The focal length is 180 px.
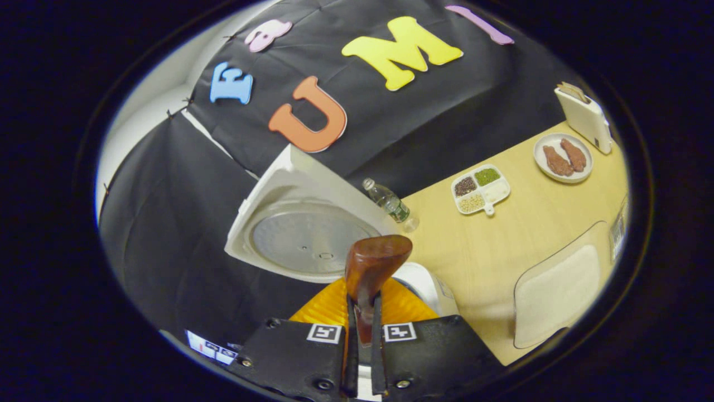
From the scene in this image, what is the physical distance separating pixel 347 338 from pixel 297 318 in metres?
0.03

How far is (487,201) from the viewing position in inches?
14.87

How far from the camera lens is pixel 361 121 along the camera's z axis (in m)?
0.60

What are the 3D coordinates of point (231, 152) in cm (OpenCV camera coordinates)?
(-58.5, -27.0, 64.1)

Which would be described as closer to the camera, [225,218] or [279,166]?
[279,166]

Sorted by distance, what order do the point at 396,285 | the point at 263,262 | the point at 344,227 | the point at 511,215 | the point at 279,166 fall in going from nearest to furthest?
the point at 396,285, the point at 279,166, the point at 344,227, the point at 263,262, the point at 511,215

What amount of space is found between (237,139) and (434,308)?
2.994 feet

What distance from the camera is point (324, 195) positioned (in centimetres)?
17.0

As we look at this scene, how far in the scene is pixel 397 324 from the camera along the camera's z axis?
2.60 inches

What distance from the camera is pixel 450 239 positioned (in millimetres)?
413

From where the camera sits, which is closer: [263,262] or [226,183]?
[263,262]

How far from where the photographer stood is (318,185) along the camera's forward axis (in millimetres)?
159

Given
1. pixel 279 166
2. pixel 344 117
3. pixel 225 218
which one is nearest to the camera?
pixel 279 166

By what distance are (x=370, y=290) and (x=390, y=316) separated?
2.3 cm

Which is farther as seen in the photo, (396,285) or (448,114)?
(448,114)

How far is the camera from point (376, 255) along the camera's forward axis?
0.08m

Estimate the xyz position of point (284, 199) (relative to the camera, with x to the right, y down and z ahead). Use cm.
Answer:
(-7.7, -0.5, 17.5)

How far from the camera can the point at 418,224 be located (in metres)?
0.53

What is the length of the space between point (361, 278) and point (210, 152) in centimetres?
96.1

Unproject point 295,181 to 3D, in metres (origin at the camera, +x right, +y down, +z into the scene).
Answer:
(-0.057, -0.023, 0.153)

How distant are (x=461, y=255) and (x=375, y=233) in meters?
0.27

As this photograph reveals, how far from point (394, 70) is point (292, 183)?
1.993 ft

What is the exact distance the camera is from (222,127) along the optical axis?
0.57 meters
